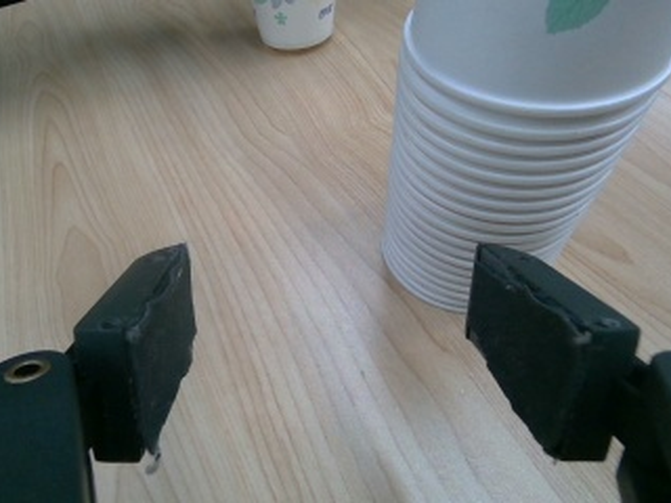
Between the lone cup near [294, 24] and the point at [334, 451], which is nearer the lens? point at [334, 451]
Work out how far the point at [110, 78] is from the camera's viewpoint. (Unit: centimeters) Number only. 31
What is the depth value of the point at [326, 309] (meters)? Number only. 0.20
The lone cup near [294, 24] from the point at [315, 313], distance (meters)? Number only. 0.20
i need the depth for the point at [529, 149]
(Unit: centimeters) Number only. 13
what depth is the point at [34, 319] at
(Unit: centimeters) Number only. 20
